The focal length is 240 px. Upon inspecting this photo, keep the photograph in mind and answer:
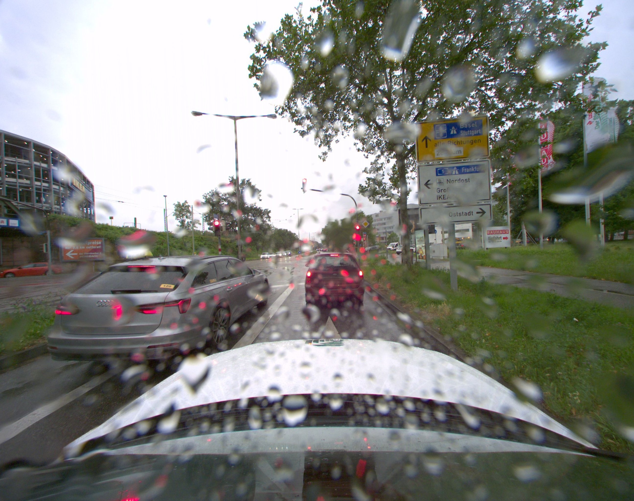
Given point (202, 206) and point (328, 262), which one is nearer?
point (328, 262)

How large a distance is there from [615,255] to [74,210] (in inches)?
4076

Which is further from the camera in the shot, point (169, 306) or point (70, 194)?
point (70, 194)

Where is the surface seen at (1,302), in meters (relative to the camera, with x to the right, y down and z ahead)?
(-12.78, 2.12, 9.48)

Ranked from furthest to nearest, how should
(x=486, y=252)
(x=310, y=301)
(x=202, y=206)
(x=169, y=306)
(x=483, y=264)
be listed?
(x=202, y=206)
(x=486, y=252)
(x=483, y=264)
(x=310, y=301)
(x=169, y=306)

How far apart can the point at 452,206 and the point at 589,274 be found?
682 cm

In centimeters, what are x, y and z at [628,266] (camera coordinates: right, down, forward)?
(1275, 71, 985)

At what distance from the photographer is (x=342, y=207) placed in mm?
16814

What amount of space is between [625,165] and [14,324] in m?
17.0

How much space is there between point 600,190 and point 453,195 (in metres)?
5.77

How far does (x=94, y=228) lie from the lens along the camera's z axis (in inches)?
1230

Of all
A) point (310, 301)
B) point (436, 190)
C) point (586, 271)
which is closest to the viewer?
point (310, 301)

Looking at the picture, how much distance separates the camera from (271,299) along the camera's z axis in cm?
730

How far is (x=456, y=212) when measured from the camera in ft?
22.0

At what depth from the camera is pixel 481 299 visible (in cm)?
557

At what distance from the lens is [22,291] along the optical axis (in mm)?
12764

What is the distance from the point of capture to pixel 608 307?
459cm

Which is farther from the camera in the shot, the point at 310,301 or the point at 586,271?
the point at 586,271

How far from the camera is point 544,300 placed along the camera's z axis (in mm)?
4784

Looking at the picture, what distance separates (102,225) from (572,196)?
65279 millimetres

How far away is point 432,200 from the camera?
677cm

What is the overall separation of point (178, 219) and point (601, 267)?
2158 inches

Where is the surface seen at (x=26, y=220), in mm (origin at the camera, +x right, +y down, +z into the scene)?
(-33298, -3207, 26757)
